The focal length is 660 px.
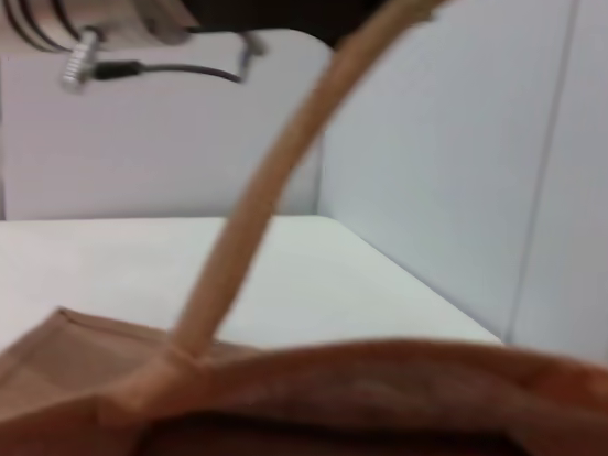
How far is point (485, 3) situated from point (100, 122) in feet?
1.524

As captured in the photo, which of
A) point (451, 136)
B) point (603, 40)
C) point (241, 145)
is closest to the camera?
point (603, 40)

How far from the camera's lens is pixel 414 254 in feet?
2.307

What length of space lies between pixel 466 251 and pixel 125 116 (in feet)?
1.454

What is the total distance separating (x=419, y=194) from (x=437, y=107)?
9.2 cm

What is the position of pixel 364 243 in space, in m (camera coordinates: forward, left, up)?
(0.790, -0.071, -0.019)

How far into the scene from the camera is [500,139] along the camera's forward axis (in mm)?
570

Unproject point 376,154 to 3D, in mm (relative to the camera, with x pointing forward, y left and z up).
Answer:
(771, -83, 85)

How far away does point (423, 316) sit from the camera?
1.956 feet

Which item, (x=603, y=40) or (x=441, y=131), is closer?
(x=603, y=40)

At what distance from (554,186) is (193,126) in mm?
479

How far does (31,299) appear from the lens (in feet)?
1.911

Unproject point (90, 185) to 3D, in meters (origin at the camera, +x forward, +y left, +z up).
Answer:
(0.822, 0.263, 0.052)

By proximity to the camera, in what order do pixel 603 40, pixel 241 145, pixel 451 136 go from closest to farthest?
pixel 603 40 < pixel 451 136 < pixel 241 145

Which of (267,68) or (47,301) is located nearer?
(47,301)

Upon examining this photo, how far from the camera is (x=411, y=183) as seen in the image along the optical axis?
705 mm

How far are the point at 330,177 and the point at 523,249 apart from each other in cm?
37.9

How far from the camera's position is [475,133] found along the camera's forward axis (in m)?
0.602

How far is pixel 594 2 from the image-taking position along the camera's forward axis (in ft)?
1.543

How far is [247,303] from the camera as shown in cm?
58.9

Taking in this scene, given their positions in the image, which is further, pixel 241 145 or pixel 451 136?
pixel 241 145

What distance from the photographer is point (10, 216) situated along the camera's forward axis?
0.800m

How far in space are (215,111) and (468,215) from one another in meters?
0.378
